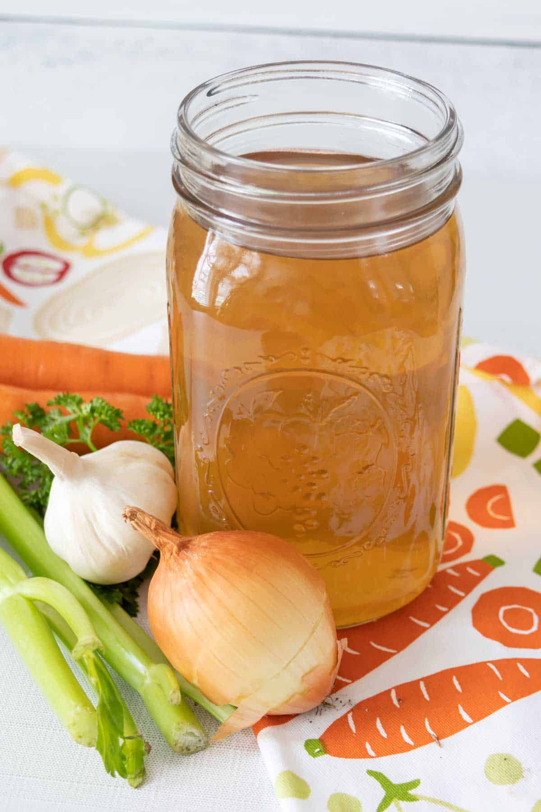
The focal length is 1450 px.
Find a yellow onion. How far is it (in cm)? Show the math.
Pixel: (241, 620)
Edges: (135, 507), (318, 702)
Apparent size = √((318 - 135)² + (702 - 507)²) = 267 px
Actual size ≈ 8.4 cm
Depth = focal length · actual size / apparent size = 1450 · 8.4 / 267 = 45.6 cm
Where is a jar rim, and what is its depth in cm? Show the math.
Pixel: (319, 184)
Edges: (173, 153), (458, 162)
Apparent size = √((458 - 173)² + (162 - 153)²) = 285 px
Actual size ≈ 8.8 cm
Depth = focal length · actual size / apparent size = 1450 · 8.8 / 285 = 44.8 cm
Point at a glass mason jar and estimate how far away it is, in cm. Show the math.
Pixel: (318, 317)
Edges: (302, 62), (338, 622)
Apparent size = √((338 - 302)² + (622 - 62)²) = 561 px
Actual size ≈ 18.2 cm
Depth = focal length · actual size / apparent size = 1450 · 18.2 / 561 = 47.0 cm
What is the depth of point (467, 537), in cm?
55.4
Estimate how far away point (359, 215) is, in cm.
43.3
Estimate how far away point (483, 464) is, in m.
0.592
